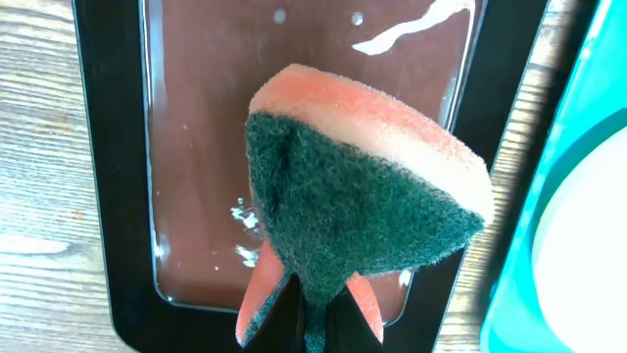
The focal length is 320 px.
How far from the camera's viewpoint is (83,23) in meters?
0.130

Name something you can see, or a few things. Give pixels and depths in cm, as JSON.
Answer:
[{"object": "black tray", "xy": [117, 196], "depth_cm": 16.6}]

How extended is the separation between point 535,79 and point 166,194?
221 mm

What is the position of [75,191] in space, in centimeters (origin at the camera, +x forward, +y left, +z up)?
(20.0, 15.2, -0.9)

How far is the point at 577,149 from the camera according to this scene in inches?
7.09

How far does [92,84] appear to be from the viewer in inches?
5.47

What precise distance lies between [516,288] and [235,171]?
0.201 metres

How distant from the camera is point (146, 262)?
0.666ft

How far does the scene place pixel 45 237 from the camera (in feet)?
0.696

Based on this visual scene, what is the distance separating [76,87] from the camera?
0.584ft

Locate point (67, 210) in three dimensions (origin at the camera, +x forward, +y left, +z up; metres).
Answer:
(0.205, 0.161, -0.022)

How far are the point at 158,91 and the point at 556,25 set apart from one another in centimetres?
21.2

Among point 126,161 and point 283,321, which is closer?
point 283,321

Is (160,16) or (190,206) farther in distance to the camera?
(190,206)

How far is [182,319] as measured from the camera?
0.703 feet

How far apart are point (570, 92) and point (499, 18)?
0.175 feet

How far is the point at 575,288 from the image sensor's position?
20.8cm

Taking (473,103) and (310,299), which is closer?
(310,299)
